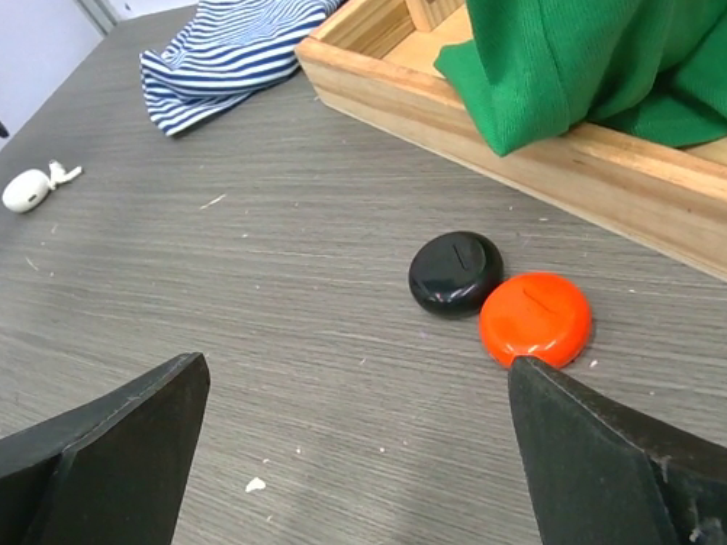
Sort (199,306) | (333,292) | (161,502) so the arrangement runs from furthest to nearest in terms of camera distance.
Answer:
(199,306)
(333,292)
(161,502)

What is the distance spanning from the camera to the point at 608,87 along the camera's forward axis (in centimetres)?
25.1

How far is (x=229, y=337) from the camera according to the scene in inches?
13.64

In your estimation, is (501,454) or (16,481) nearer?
(16,481)

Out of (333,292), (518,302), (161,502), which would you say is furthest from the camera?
(333,292)

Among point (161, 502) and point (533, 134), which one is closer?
point (161, 502)

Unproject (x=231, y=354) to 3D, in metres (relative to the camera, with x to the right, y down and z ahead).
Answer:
(-0.079, 0.049, 0.337)

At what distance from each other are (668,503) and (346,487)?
0.672 feet

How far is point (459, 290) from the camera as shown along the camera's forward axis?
0.909 feet

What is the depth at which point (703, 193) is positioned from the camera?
22.0 cm

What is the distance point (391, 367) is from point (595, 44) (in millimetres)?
168

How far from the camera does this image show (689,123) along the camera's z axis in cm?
29.2

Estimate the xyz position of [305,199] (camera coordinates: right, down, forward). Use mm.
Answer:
(-40, -51, 400)

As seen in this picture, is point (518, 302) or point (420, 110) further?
point (420, 110)

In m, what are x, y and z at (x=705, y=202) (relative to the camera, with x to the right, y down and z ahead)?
(0.134, -0.027, 0.222)

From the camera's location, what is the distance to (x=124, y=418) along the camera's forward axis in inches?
3.96

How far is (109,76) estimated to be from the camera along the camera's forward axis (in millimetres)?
706

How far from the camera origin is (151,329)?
0.38 metres

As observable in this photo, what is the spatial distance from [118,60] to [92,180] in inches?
10.04

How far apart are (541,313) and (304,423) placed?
0.13m

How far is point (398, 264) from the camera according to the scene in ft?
1.08

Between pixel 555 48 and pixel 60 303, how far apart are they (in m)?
0.40

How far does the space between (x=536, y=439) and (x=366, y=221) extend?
0.25 metres
